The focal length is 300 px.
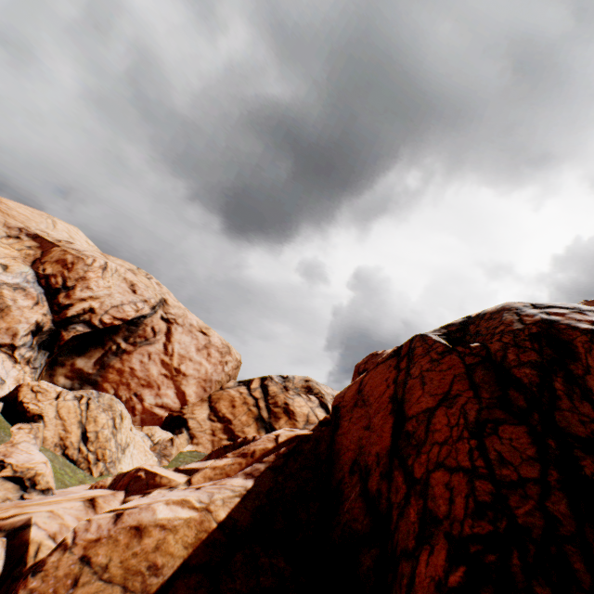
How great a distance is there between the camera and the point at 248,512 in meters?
10.9

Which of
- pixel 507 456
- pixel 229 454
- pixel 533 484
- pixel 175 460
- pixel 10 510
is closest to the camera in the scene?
pixel 533 484

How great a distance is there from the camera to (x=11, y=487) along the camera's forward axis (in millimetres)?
14125

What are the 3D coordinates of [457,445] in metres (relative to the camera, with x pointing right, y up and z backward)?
(4.75, -4.39, -8.81)

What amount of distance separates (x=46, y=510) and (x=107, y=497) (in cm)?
286

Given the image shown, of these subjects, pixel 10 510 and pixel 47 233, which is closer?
pixel 10 510

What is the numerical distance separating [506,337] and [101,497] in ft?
62.5

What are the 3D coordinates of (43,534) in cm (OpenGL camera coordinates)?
(-913, -853, -1068)

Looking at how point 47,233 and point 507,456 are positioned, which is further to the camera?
point 47,233

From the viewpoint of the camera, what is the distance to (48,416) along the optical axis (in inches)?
815

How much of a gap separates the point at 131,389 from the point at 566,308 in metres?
38.8

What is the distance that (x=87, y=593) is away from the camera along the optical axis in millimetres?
7758

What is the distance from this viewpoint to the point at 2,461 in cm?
1509

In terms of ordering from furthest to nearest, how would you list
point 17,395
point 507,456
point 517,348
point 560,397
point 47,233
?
point 47,233 > point 17,395 > point 517,348 > point 560,397 > point 507,456

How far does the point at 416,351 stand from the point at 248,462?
34.8ft

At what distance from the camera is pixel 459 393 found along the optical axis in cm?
1009

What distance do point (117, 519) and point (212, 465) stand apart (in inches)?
292

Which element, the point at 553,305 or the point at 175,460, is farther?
the point at 175,460

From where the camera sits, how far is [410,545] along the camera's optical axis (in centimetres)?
797

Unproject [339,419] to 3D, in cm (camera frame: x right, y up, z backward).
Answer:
(214, -618, -1503)

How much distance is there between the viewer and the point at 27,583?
7785 millimetres

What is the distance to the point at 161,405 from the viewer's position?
3569cm

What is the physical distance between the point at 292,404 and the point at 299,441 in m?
25.8
